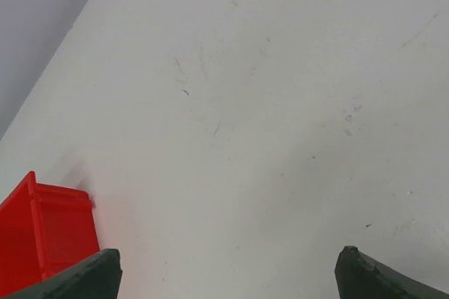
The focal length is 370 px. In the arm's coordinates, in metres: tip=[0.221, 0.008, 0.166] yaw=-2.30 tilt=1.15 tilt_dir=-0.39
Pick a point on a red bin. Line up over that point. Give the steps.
Red bin: pixel (42, 238)
Spot straight below the gripper: (352, 255)
Gap right in the picture ≈ -0.296 m
Gap up in the picture ≈ 0.020 m
Picture right, in the arm's axes = (cos(yaw), sin(yaw)) = (cos(-2.30), sin(-2.30)) = (-0.666, -0.746)
Picture up, in the arm's axes = (-sin(yaw), cos(yaw)) = (0.746, -0.666)
Move = gap right · picture right + gap up · picture up = -0.296 · (-0.666, -0.746) + 0.020 · (0.746, -0.666) = (0.212, 0.207) m
New position = tip + move = (0.221, 0.008) + (0.212, 0.207) = (0.433, 0.215) m
Distance to move = √(0.212² + 0.207²) = 0.296 m
Lined up to begin with (within 0.02 m)? 0.296 ≥ 0.02, so no
